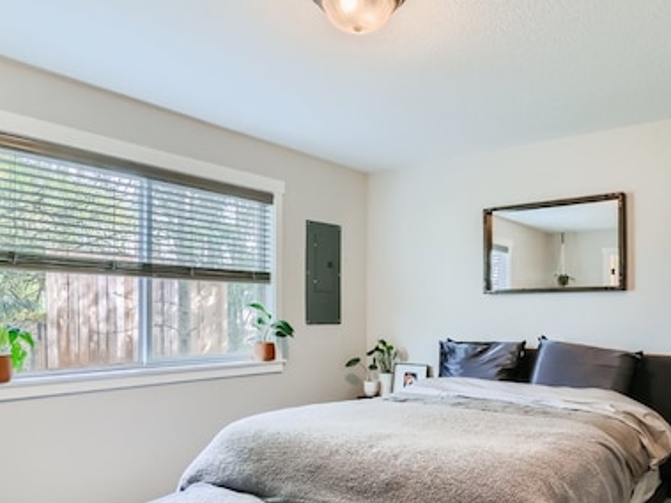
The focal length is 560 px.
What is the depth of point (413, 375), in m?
4.32
